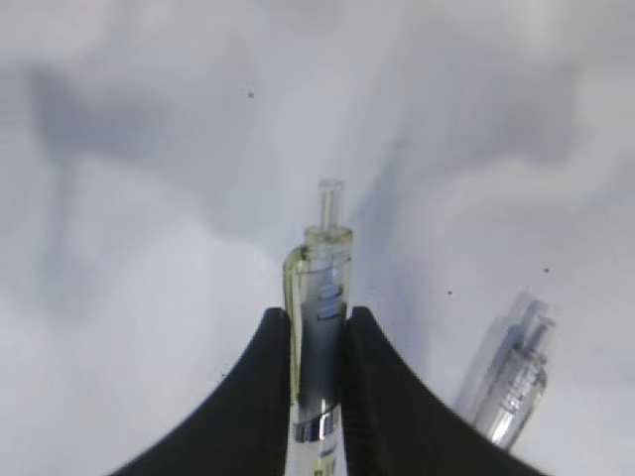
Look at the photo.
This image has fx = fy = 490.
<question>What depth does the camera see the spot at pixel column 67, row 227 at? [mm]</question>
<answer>about 156 mm</answer>
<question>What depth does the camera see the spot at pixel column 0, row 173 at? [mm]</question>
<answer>about 152 mm</answer>
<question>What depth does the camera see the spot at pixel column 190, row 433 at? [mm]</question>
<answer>about 69 mm</answer>
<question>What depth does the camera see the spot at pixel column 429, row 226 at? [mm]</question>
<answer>about 151 mm</answer>
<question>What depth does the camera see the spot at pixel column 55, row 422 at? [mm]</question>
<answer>about 174 mm</answer>
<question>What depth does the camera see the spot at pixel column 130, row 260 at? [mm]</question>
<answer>about 157 mm</answer>
